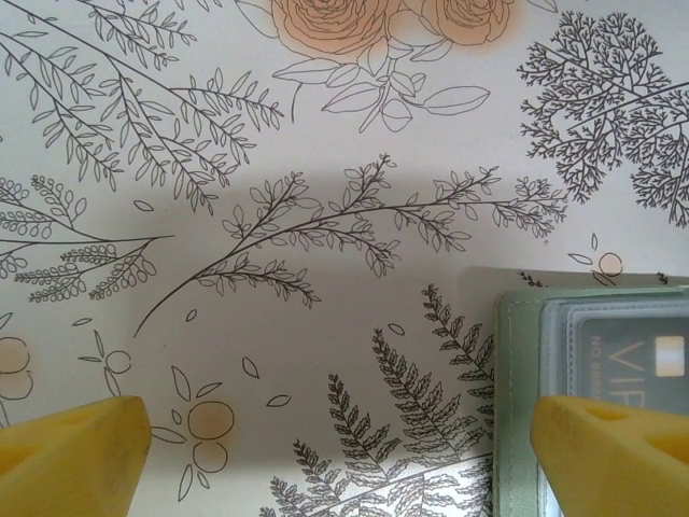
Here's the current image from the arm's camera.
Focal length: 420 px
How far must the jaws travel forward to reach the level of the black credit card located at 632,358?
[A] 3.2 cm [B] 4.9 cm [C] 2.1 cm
C
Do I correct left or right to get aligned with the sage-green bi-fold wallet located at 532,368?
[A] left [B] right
B
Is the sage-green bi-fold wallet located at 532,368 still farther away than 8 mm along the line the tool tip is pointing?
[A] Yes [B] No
A
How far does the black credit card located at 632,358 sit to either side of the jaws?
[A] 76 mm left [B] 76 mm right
B
